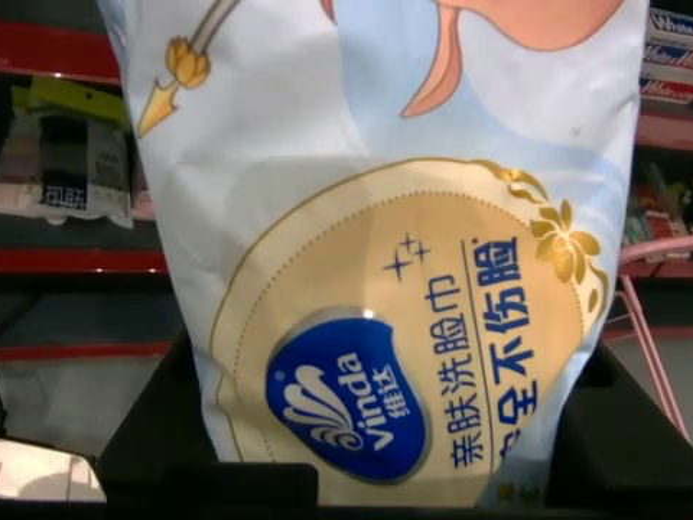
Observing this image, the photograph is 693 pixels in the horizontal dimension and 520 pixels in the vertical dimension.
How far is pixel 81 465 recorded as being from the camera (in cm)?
83.2

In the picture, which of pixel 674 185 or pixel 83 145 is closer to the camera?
pixel 83 145

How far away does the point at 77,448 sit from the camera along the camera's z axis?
101.7 centimetres

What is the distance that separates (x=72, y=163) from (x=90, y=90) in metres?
0.141

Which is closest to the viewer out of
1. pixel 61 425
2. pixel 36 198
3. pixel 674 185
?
pixel 36 198

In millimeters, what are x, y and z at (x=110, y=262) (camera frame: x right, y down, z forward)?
(-372, 4, 733)

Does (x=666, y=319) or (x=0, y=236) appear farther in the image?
(x=666, y=319)

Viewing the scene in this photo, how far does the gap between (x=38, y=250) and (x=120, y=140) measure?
222 millimetres

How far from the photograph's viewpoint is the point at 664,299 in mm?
1527

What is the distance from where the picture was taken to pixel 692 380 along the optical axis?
159.5 cm

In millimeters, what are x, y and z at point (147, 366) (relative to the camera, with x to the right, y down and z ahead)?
(-473, 253, 1109)

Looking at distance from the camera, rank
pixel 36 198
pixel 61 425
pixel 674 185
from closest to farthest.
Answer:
pixel 36 198
pixel 61 425
pixel 674 185

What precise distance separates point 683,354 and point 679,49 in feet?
4.799

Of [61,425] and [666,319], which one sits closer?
[61,425]

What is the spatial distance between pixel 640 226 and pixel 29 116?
1.278 m

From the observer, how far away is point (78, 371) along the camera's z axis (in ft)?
3.503

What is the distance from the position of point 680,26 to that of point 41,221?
87.8 centimetres

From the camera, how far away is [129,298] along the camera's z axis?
1.079 meters

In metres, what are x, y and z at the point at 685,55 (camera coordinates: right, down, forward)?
(0.376, -0.228, 0.529)

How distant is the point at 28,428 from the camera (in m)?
1.006

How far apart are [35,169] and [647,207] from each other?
1314 mm

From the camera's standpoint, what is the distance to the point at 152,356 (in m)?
1.111

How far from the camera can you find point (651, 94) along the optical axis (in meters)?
0.579
